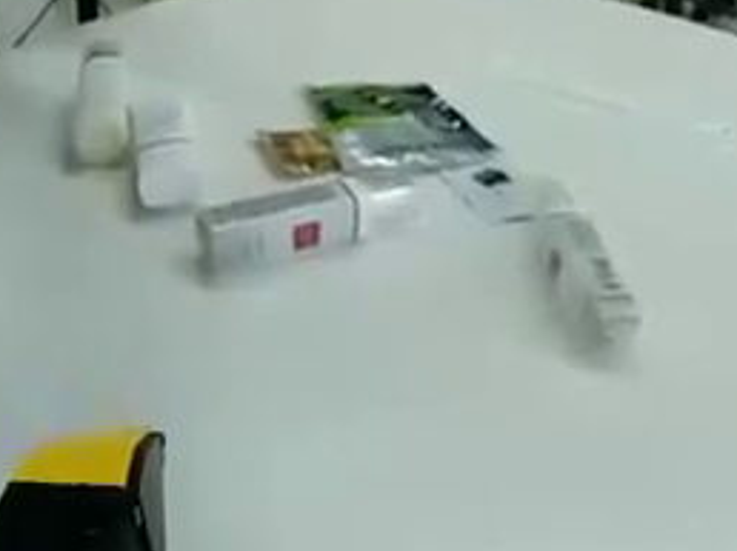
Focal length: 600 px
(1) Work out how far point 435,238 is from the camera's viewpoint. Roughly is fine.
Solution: 34 cm
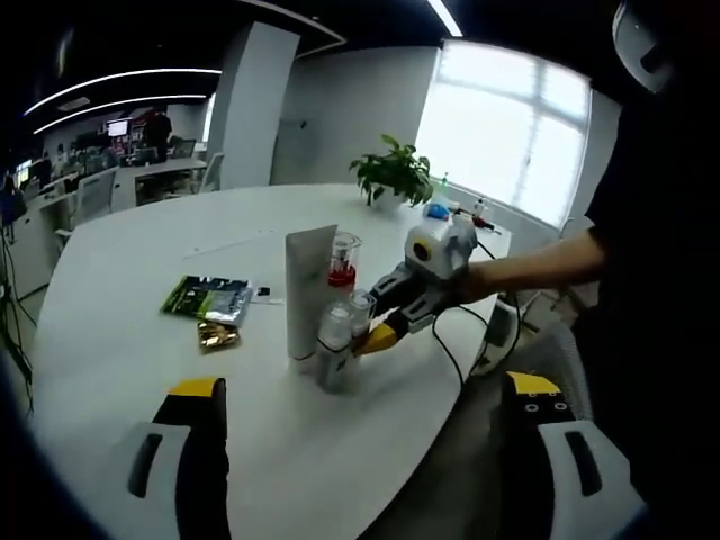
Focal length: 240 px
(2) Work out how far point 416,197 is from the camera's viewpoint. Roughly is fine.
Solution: 106 cm
